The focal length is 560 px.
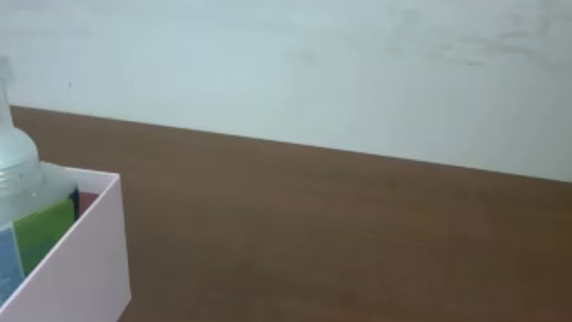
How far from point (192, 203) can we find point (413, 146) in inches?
10.10

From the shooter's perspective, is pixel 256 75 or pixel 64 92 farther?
pixel 64 92

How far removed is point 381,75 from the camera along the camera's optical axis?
1.940 feet

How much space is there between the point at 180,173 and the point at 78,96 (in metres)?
0.20

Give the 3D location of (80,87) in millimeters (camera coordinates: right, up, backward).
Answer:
(-232, 82, -663)

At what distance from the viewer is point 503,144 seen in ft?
1.95

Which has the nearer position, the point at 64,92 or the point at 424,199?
the point at 424,199

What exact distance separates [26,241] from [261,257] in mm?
188

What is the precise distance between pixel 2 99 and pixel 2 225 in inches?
2.34

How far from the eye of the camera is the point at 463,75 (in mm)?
574

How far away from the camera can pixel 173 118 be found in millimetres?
658

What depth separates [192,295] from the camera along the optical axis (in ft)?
1.27

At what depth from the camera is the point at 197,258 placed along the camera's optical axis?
0.42 meters

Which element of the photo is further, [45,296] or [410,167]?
[410,167]

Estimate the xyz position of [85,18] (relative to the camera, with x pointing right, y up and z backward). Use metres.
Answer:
(-0.213, 0.151, -0.630)

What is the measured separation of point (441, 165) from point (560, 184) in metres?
0.13

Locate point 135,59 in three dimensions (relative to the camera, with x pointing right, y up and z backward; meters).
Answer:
(-0.163, 0.109, -0.638)

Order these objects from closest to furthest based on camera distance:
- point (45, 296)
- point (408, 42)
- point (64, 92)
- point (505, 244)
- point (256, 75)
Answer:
1. point (45, 296)
2. point (505, 244)
3. point (408, 42)
4. point (256, 75)
5. point (64, 92)

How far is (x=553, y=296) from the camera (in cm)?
40.8

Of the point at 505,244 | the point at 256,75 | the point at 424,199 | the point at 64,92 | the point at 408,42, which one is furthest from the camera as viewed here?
the point at 64,92

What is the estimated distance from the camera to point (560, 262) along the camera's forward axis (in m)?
0.45

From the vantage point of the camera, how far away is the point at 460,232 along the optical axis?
0.49 metres

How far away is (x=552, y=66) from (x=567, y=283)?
0.23 m
